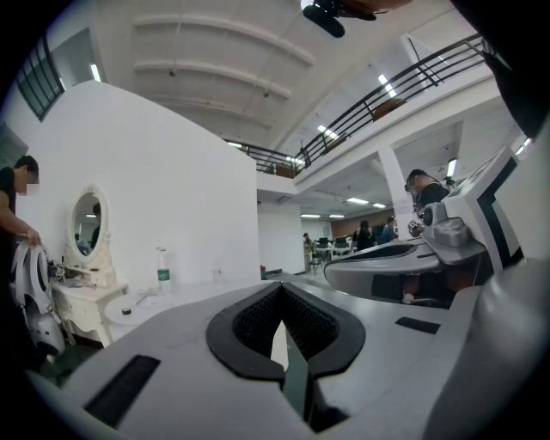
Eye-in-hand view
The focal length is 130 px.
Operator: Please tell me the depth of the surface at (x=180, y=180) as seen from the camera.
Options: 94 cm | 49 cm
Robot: 94 cm
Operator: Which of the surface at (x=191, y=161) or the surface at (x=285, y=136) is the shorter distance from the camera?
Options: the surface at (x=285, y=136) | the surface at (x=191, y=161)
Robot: the surface at (x=191, y=161)
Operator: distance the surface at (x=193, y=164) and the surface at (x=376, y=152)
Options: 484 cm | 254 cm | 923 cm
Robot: 254 cm
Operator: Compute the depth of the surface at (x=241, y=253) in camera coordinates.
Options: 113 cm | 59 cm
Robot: 113 cm
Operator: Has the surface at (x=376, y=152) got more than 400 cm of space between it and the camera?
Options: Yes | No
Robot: No
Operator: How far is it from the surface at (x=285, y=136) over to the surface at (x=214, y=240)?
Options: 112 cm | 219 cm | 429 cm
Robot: 429 cm
